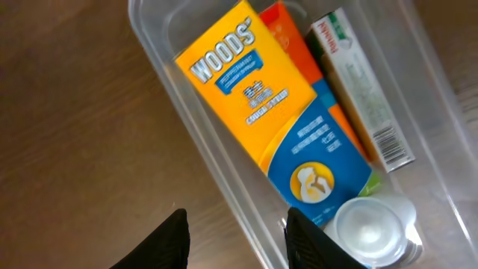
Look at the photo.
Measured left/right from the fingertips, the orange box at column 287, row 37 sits 4 cm to the right.
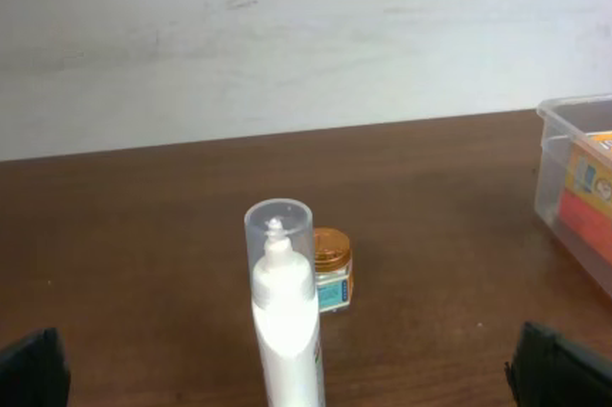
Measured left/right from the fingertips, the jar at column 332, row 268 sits 3 cm to the right.
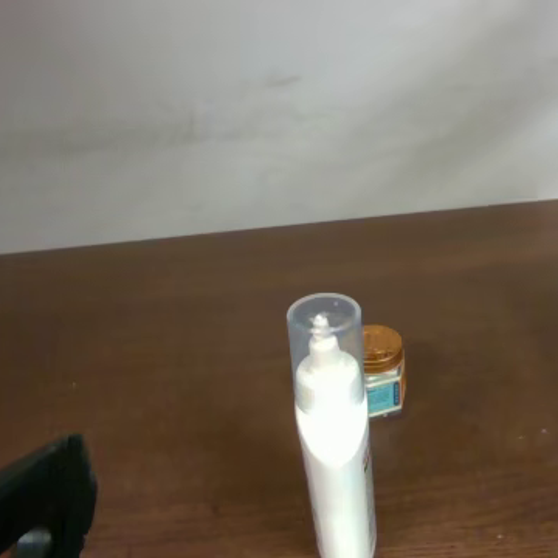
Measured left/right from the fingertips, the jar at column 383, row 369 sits 3 cm to the right.
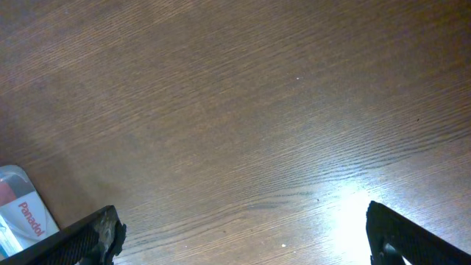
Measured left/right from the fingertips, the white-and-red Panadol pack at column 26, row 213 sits 26 cm to the left.
